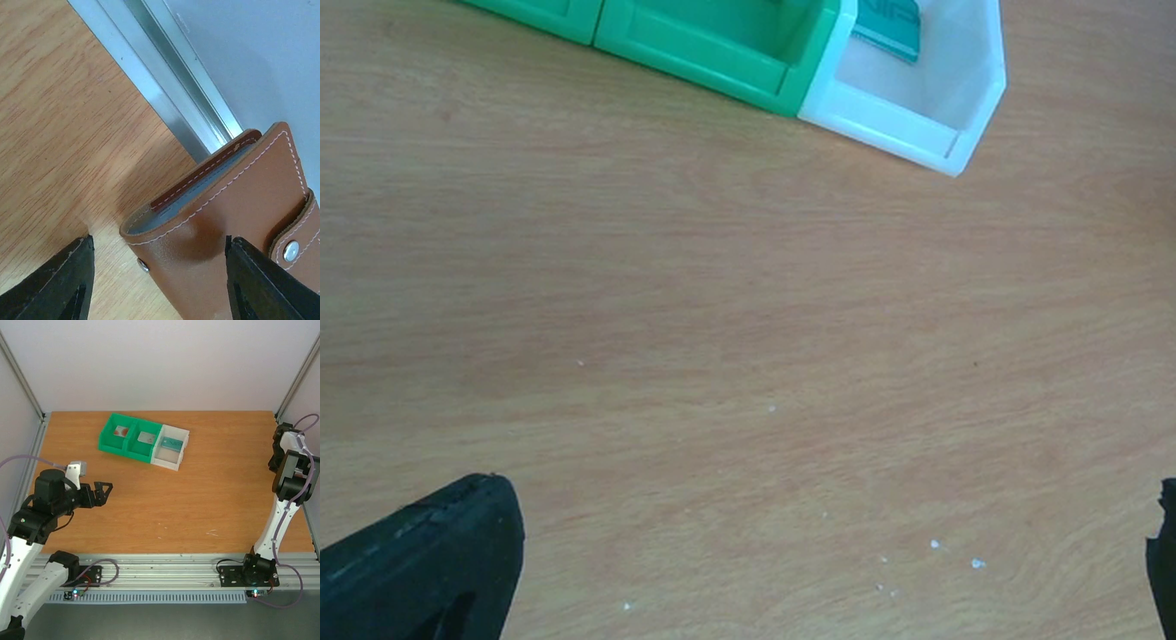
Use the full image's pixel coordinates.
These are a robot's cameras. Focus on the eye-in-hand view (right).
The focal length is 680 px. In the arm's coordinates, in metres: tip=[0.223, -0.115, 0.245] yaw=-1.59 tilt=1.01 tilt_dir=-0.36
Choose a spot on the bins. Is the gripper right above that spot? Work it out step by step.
Bins: at (713, 42)
Going straight down, the gripper lands at: (572, 579)
Offset right in the picture ≈ 0.021 m
Offset up in the picture ≈ 0.281 m
Picture right, in the arm's axes = (cos(yaw), sin(yaw)) = (cos(-1.59), sin(-1.59)) = (-0.019, -1.000)
Picture up, in the arm's axes = (-sin(yaw), cos(yaw)) = (1.000, -0.019)
Move = offset right · picture right + offset up · picture up = 0.021 · (-0.019, -1.000) + 0.281 · (1.000, -0.019) = (0.281, -0.026) m
Target = tip + move = (0.223, -0.115) + (0.281, -0.026) = (0.504, -0.141) m
Length of the move = √(0.281² + (-0.026)²) = 0.282 m
Lined up (within 0.02 m)? 0.282 ≥ 0.02, so no
